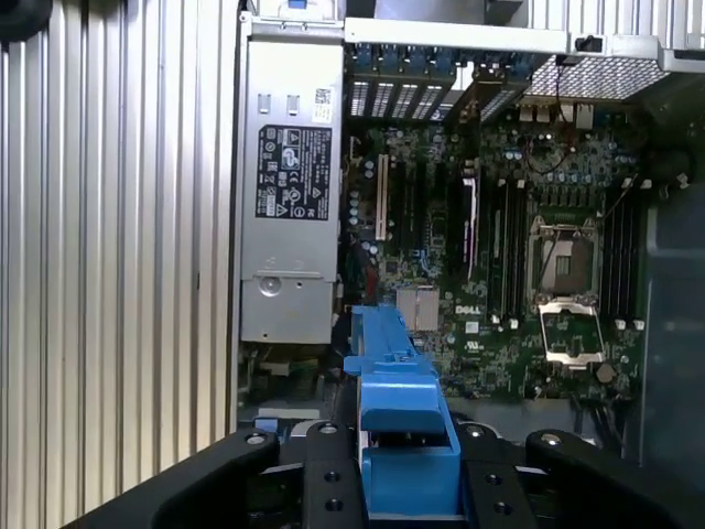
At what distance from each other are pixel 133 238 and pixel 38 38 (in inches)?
9.17

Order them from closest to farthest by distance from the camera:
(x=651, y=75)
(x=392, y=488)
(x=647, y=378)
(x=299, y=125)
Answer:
(x=392, y=488)
(x=299, y=125)
(x=651, y=75)
(x=647, y=378)

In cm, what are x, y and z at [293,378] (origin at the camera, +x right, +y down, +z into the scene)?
(-5.2, 9.5, 36.6)

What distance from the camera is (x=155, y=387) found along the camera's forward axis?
0.47 m

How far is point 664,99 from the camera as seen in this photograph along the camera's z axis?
0.38 meters

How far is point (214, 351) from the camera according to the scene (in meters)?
0.47

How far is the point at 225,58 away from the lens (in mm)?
459

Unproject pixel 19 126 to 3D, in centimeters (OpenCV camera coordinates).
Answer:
(-35.5, -14.9, 45.2)

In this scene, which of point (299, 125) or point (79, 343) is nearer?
point (299, 125)

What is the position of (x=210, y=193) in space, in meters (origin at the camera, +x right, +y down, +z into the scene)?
(-0.154, -0.079, 0.462)

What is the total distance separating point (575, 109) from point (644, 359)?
0.899 ft

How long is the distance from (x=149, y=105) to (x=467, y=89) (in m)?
0.33

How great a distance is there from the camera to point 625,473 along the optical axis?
87mm

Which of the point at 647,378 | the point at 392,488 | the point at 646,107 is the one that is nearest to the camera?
the point at 392,488

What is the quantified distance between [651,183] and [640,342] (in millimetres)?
168

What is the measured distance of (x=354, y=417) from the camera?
11.7cm

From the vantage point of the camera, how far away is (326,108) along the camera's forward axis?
0.30 meters

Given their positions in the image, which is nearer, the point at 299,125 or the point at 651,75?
the point at 299,125

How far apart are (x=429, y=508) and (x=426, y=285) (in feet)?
1.18

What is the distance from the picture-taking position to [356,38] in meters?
0.29

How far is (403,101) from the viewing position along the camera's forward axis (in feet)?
1.28

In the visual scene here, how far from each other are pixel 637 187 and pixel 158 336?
0.54 meters
